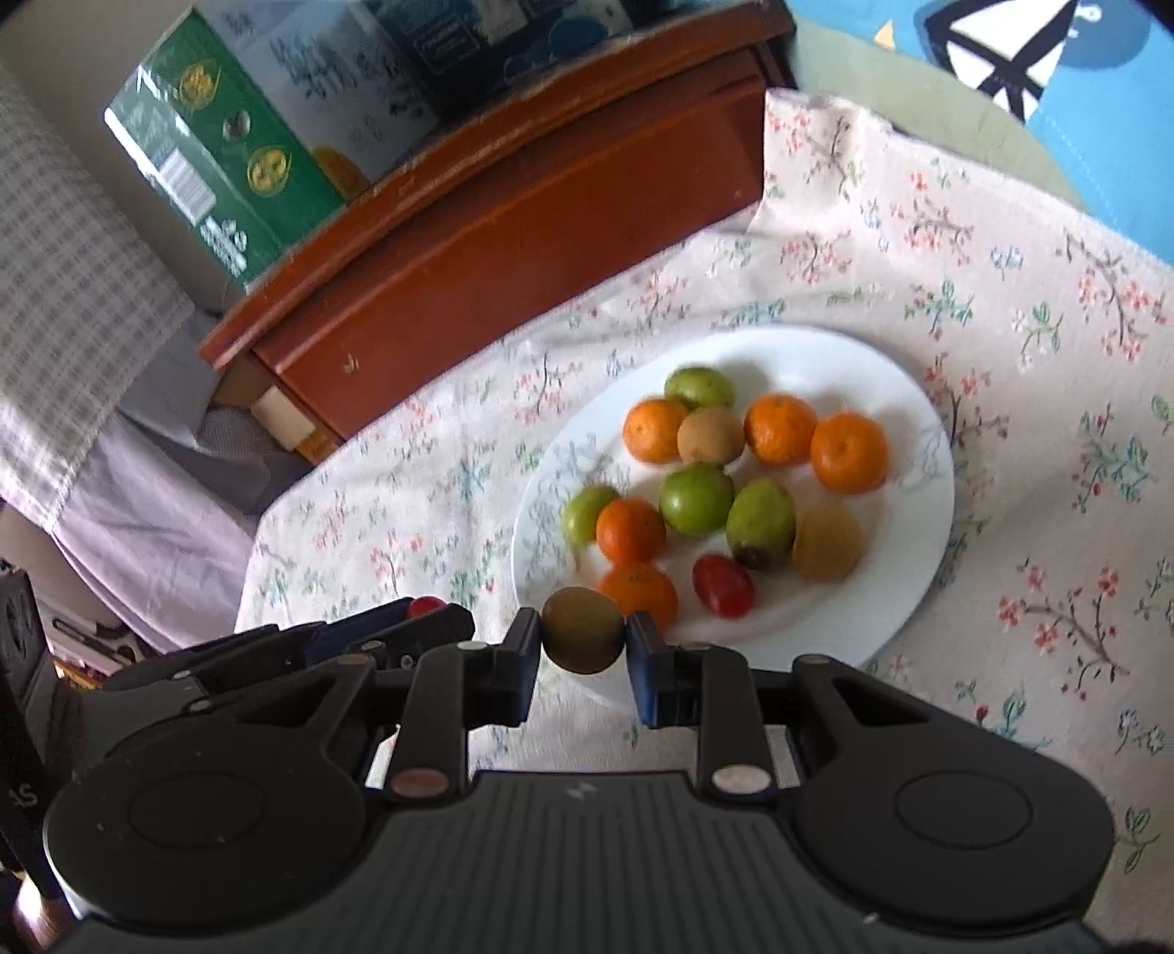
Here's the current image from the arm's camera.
Grasp planning: width of the tomato at pixel [723, 588]? Give it in inches. Format: JSON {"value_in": 0.8}
Tell me the distance from the viewpoint to the white plate. Give it in inches. Format: JSON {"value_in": 6.8}
Let me know the depth of the tomato at pixel [723, 588]. Give it in inches. Format: JSON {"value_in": 7.7}
How far is the cloth at pixel [1029, 319] from me, looking through this camera? Give it in inches. Format: JSON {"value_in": 7.1}
